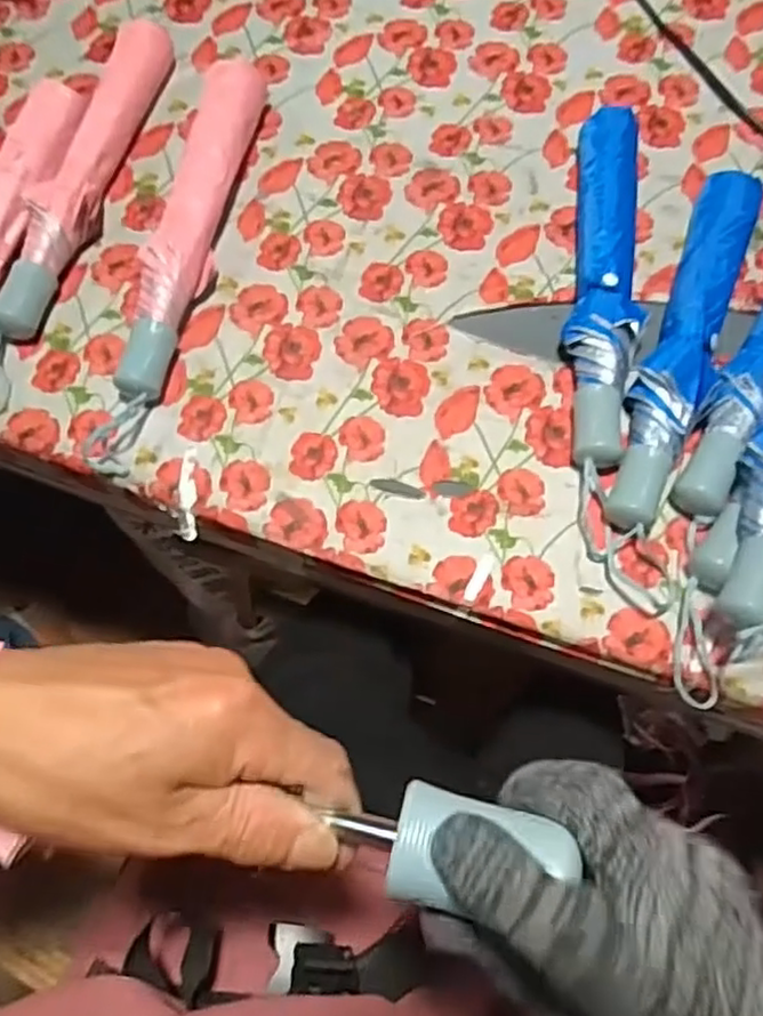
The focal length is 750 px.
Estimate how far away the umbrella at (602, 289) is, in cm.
64.2
